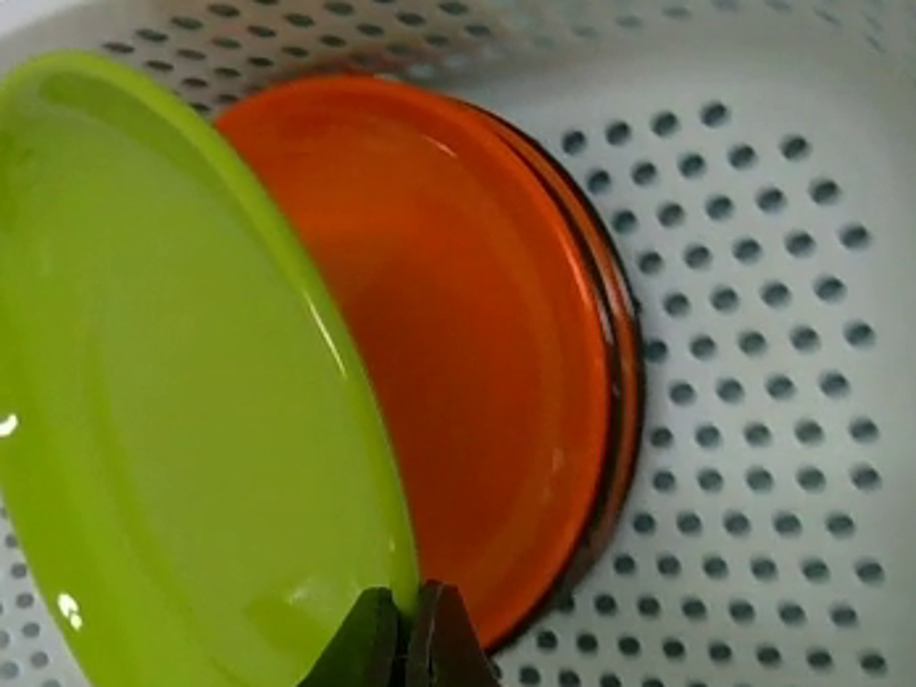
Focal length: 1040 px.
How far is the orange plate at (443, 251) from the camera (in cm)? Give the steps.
Physical size ≈ 12.2 cm
Edges: (349, 76), (570, 557)
Apparent size = sqrt((570 - 349)^2 + (557 - 76)^2) = 529 px
Depth = focal length * physical size / apparent size = 1040 * 12.2 / 529 = 24.0 cm
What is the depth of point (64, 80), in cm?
17.6
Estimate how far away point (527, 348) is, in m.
0.235
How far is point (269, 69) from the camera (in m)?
0.262
